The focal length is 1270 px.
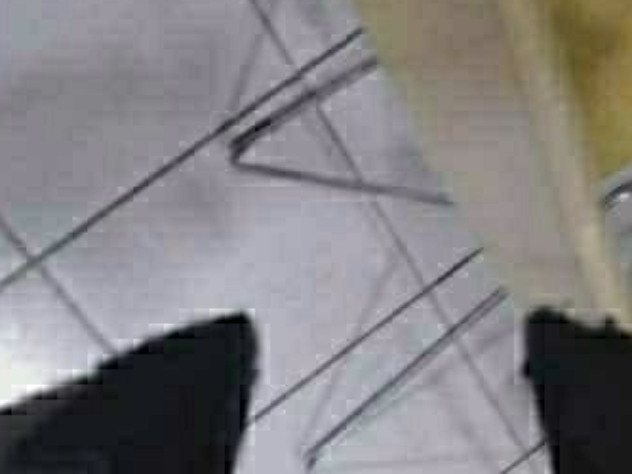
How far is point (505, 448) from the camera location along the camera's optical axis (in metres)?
1.311

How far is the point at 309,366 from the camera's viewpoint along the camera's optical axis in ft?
3.908

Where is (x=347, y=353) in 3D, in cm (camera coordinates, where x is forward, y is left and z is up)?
(119.9, -3.0, -11.0)

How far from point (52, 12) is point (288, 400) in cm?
42.0

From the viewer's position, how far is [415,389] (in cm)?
124.5

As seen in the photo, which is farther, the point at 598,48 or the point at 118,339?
the point at 118,339

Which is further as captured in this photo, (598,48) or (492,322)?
(492,322)

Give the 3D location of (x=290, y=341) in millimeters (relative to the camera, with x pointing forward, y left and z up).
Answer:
(1172, 24, -97)

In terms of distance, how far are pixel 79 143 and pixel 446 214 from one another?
34.8 cm

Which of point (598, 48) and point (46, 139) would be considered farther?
point (46, 139)

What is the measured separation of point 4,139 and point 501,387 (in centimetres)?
55.5

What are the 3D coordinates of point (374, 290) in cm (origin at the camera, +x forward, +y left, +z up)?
(118.5, -5.4, -5.0)

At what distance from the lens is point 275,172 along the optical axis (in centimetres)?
108.2

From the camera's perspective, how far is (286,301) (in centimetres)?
115.5

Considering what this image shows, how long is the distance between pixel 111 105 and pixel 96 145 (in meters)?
0.035

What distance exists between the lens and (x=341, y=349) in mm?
1196

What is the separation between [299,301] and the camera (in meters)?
1.161

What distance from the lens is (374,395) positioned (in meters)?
1.229

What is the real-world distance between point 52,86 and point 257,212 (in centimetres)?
20.7

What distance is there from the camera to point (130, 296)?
1.100 m

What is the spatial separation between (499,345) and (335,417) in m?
0.182
